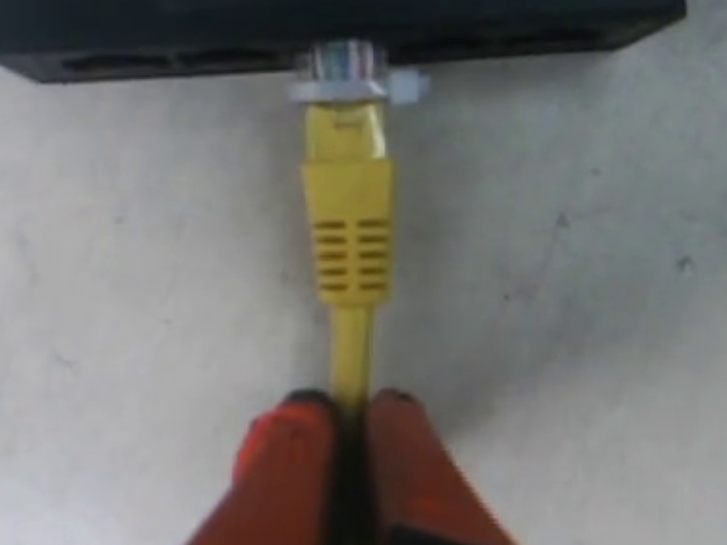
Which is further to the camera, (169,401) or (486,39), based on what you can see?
(169,401)

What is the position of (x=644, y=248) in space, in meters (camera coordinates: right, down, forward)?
(0.040, -0.004, 0.137)

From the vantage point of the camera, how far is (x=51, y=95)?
13.1 centimetres

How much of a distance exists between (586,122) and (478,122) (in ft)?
0.051

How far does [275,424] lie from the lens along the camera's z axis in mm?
106

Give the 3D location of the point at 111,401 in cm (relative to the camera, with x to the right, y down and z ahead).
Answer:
(-3.5, 1.8, 13.3)

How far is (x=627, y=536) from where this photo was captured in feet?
0.457

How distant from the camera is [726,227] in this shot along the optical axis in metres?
0.137

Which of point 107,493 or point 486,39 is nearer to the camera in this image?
point 486,39

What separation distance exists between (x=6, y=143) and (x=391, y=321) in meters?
0.059

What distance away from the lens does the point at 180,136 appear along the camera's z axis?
0.433 feet

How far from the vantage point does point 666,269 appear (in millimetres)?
137

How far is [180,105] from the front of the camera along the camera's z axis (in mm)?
132

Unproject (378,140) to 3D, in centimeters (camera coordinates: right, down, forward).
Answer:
(0.2, -1.5, 11.0)

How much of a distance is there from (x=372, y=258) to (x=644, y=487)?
0.056m

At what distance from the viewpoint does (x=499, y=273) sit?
13.6cm

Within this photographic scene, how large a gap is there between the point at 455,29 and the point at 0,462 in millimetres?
85

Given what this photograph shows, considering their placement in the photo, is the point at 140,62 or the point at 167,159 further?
the point at 167,159

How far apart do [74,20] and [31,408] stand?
0.190 feet

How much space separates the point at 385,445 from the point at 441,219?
4.3cm

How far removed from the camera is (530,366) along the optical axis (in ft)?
0.449
